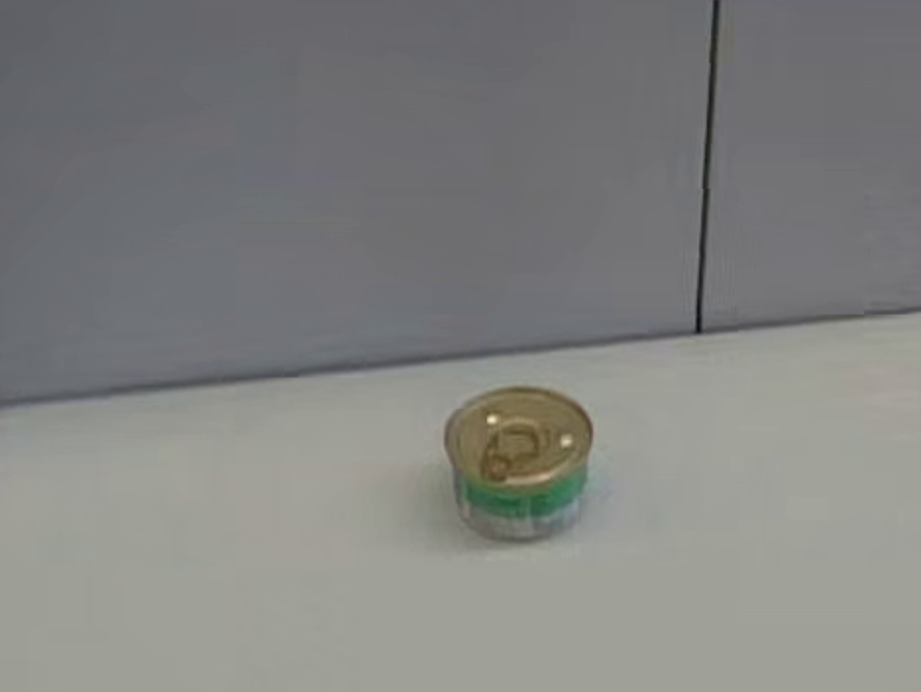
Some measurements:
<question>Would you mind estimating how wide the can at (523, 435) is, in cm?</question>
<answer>5.8cm</answer>
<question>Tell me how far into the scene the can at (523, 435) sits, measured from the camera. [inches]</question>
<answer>22.2in</answer>
